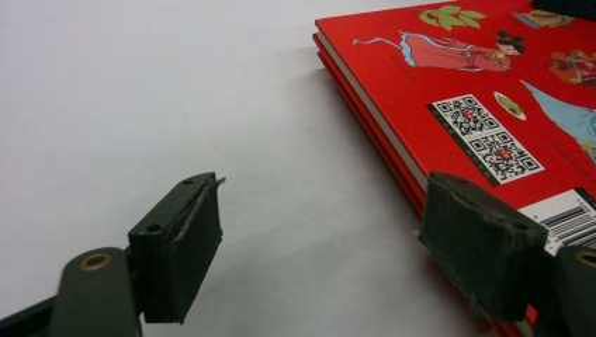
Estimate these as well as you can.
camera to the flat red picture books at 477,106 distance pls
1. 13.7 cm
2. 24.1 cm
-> 1. 13.7 cm
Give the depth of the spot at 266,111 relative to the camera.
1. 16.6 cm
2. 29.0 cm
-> 1. 16.6 cm
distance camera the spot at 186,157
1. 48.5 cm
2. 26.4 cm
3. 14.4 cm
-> 3. 14.4 cm
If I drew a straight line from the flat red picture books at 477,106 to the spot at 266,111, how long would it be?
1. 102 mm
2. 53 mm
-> 1. 102 mm
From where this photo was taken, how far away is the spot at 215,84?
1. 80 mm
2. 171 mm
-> 2. 171 mm
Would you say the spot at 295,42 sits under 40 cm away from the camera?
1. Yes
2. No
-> 1. Yes
